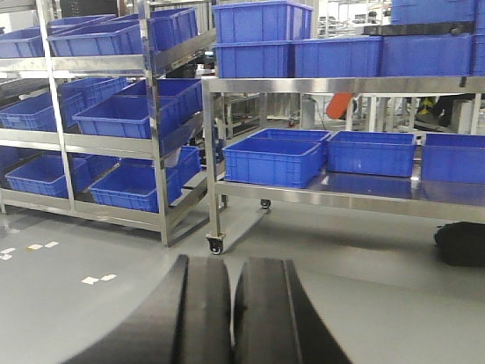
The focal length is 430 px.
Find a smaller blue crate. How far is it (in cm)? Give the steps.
Location: (365, 153)
Edge pixels: (329, 150), (413, 156)
Size in the image = √((413 - 329)² + (156 - 150)²) = 84 px
Actual size ≈ 36.2 cm
Depth = focal length · actual size / size in the image = 430 · 36.2 / 84 = 185.3 cm
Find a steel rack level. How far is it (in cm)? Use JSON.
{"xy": [433, 200], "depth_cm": 165.2}
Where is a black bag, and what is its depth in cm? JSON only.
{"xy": [466, 243], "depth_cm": 193.6}
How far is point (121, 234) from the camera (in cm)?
251.2
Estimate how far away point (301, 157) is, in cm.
185.5
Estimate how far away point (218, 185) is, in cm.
211.1
